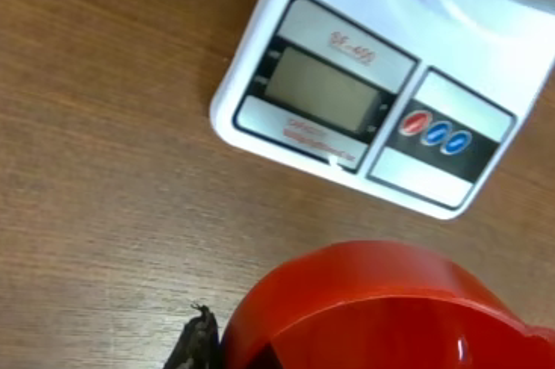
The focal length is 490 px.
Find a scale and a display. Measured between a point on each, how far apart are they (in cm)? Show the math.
Scale: pixel (393, 59), depth ≈ 20.3 cm
Display: pixel (310, 85), depth ≈ 19.5 cm
Offset in the image plane ≈ 3.8 cm
Depth offset = 20.3 - 19.5 = 0.8 cm
Straight-line distance = √(offset in the image plane² + depth offset²) = √(3.8² + 0.8²) = 3.9 cm
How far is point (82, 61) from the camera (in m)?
0.177
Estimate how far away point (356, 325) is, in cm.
9.8
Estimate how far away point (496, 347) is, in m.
0.095
